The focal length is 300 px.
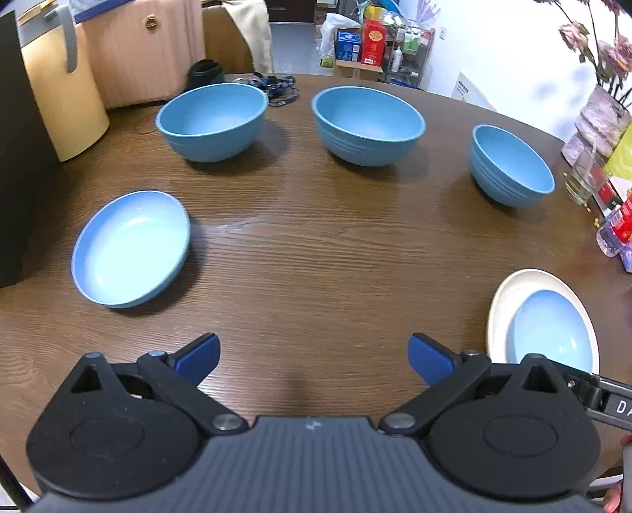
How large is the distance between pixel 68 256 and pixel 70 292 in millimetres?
56

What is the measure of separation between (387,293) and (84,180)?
0.46m

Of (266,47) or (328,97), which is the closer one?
(328,97)

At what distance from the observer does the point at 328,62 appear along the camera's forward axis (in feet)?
7.15

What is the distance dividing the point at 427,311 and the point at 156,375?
257mm

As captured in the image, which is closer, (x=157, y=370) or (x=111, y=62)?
(x=157, y=370)

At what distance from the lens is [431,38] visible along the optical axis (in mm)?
1394

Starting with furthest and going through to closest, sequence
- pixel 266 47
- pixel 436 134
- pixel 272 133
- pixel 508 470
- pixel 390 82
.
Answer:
1. pixel 390 82
2. pixel 266 47
3. pixel 436 134
4. pixel 272 133
5. pixel 508 470

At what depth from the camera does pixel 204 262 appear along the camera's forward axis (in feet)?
0.94

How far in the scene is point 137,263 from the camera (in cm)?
27.3

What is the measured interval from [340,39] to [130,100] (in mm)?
1577

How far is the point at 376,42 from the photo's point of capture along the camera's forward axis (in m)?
1.39

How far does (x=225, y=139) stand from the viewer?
305 mm

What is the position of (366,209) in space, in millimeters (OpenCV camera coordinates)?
(61, -64, 340)

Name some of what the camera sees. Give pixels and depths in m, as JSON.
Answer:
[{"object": "shallow blue dish", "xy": [130, 248], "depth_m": 0.281}]

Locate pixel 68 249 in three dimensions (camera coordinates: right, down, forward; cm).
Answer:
(-31.5, -1.9, 28.0)

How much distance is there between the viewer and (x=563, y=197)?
421 mm

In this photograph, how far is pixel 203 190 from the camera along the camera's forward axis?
34.0cm
